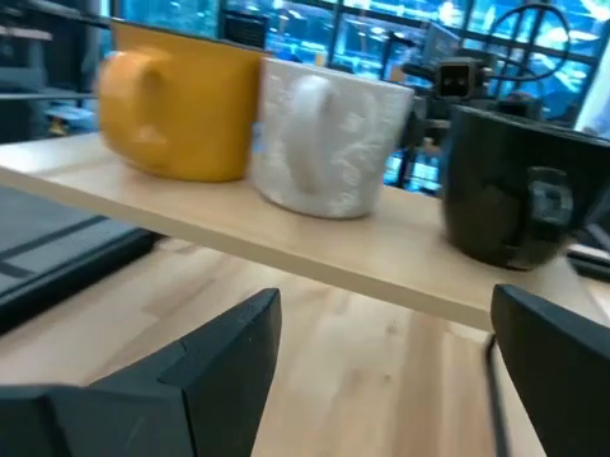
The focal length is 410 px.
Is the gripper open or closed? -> It is open.
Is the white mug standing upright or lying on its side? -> The white mug is standing upright.
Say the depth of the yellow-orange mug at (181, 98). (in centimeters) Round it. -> Somewhere near 27 cm.
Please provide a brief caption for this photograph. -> Mugs on a wooden shelf
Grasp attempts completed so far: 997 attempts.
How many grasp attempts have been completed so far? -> 997 attempts
